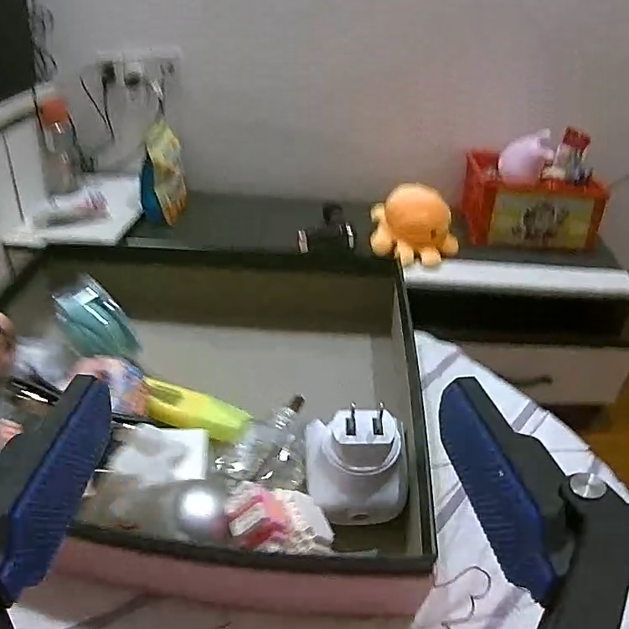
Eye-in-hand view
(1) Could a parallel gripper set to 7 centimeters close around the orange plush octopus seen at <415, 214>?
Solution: no
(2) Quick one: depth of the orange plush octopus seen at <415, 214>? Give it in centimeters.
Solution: around 101.4 centimeters
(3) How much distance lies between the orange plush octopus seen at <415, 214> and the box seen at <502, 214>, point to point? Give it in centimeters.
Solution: around 22.4 centimeters
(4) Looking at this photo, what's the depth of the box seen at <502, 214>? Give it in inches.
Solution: around 41.6 inches
